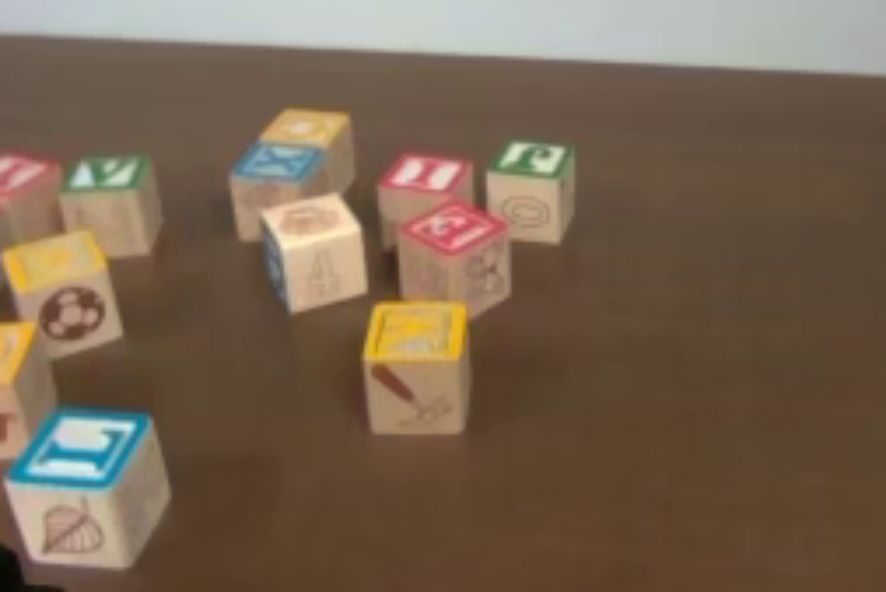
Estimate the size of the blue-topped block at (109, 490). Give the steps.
Physical size ≈ 4.4 cm
Endpoints: (5, 483), (169, 494)
Apparent size = √((169 - 5)² + (494 - 483)²) = 164 px
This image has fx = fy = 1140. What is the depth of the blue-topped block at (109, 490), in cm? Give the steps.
Depth = focal length · physical size / apparent size = 1140 · 4.4 / 164 = 30.6 cm
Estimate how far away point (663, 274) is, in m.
0.45
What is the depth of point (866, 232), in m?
0.48
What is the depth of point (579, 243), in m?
0.47
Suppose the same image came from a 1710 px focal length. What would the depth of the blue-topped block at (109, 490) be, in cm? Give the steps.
Depth = focal length · physical size / apparent size = 1710 · 4.4 / 164 = 45.9 cm
